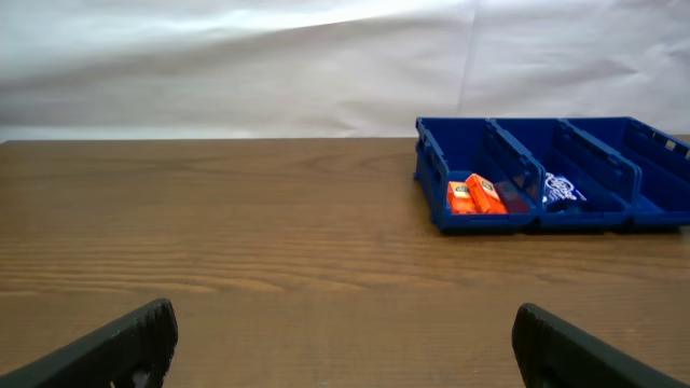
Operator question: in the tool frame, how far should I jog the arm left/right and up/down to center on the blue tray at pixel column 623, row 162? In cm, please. 27.9 centimetres right; 5.6 centimetres down
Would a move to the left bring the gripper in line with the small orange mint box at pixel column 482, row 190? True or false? false
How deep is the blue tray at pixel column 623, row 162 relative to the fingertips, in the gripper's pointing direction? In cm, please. 28.5 centimetres
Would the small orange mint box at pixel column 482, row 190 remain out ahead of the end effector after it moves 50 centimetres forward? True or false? false
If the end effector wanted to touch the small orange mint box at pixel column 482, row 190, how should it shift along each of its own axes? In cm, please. 14.6 centimetres right; 9.9 centimetres down; 29.8 centimetres forward
